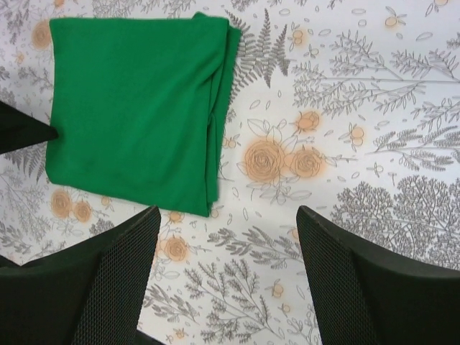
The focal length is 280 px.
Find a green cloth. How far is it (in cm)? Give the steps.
Location: (142, 86)
Edge pixels: (121, 198), (146, 20)
Apparent size = sqrt((146 - 121)^2 + (198 - 20)^2) = 180 px
Actual size ≈ 20.0 cm
Distance = focal length * actual size / apparent size = 280 * 20.0 / 180 = 31.1 cm
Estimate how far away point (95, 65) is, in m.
0.33
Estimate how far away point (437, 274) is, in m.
0.06
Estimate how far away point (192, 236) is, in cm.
31.1
